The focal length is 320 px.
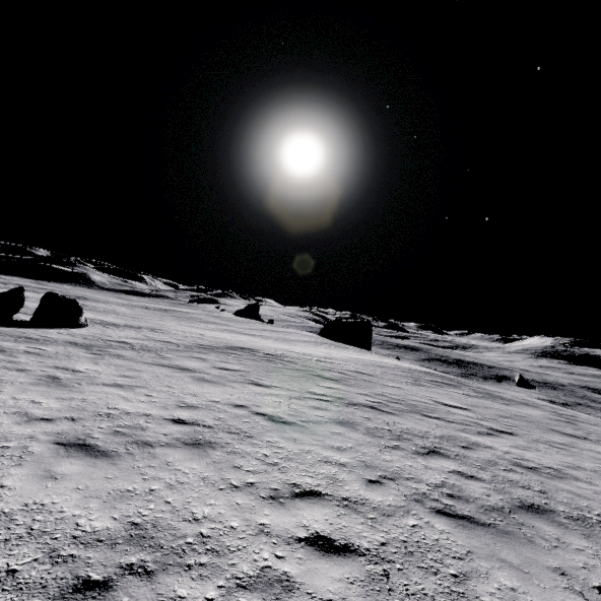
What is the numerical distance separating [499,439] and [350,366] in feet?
39.3

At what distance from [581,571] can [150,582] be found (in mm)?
5069

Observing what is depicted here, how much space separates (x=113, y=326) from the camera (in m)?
27.9

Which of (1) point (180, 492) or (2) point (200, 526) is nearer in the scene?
(2) point (200, 526)

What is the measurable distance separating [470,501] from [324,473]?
246 cm

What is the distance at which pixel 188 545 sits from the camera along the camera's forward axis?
338cm

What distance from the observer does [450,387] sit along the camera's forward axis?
20779 mm

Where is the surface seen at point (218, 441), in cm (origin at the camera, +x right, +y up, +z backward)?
(-152, -264, -612)

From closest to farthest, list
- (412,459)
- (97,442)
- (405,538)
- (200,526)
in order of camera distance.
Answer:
(200,526) → (405,538) → (97,442) → (412,459)

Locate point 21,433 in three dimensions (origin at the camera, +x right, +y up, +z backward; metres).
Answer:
(-4.33, -2.09, -5.14)

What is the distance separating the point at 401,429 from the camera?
881 centimetres

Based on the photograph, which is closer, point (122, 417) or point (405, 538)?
point (405, 538)

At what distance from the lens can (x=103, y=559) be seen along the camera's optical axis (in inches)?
120

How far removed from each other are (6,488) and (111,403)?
3477mm

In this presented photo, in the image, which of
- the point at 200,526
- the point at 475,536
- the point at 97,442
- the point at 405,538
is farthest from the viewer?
the point at 97,442

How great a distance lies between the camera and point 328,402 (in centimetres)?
1038

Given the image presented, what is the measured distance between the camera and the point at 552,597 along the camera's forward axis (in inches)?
140

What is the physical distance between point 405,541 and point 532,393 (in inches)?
3746

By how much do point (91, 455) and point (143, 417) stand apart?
1.81 m

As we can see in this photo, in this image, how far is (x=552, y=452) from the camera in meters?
9.61

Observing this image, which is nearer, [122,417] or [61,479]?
[61,479]

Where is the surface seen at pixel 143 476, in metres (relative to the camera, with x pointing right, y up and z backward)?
(-2.14, -2.42, -4.51)

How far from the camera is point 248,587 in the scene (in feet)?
9.83
